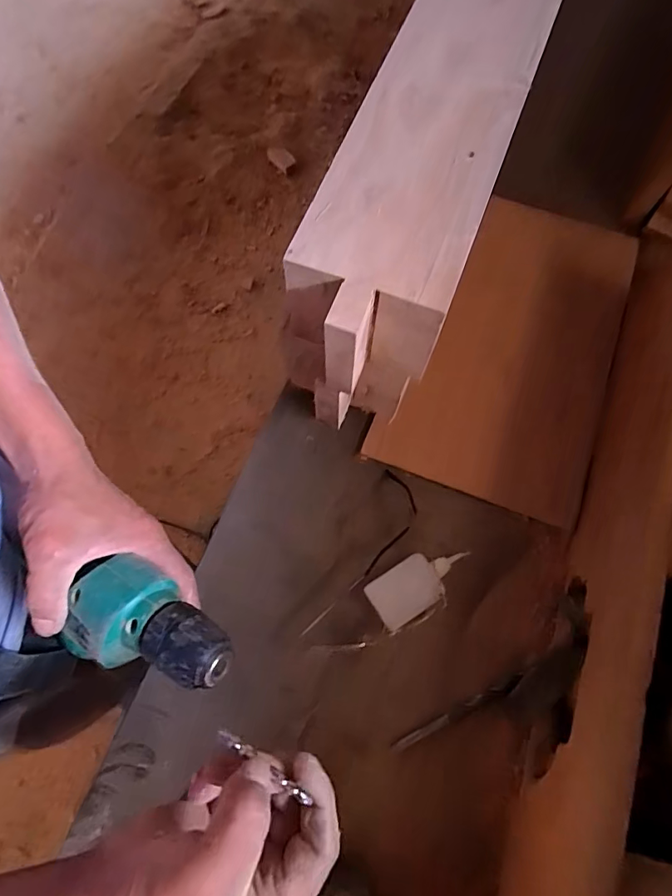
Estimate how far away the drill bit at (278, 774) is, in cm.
25.6
